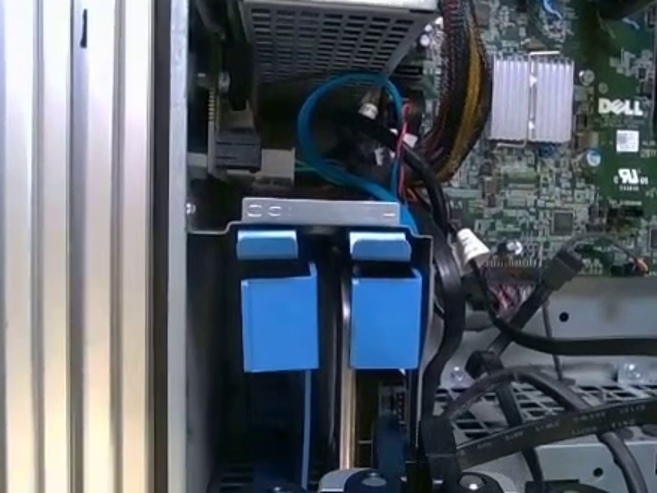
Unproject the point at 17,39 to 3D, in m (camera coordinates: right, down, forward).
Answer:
(-0.156, -0.104, 0.306)

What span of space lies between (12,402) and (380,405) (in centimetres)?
22.7

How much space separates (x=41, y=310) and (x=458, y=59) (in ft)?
0.786

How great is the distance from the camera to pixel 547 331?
320 millimetres

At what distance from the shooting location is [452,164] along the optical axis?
0.793 feet

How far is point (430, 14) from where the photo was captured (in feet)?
0.518

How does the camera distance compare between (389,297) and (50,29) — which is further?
(50,29)

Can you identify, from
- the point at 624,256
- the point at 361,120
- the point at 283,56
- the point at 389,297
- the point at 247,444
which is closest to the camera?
the point at 389,297

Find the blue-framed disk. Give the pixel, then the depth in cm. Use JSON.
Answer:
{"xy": [385, 313], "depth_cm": 16.7}

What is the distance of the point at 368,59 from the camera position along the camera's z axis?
20.2 centimetres

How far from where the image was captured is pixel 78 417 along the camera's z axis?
31.5cm

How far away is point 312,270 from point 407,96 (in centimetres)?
14.6

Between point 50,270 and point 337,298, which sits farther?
point 50,270

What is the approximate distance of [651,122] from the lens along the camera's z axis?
0.312 m

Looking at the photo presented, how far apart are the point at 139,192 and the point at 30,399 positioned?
0.397ft

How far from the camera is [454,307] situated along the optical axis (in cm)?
20.2

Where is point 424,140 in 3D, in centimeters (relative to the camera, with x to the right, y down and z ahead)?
(4.1, -4.5, 25.0)

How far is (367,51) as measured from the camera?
0.193m
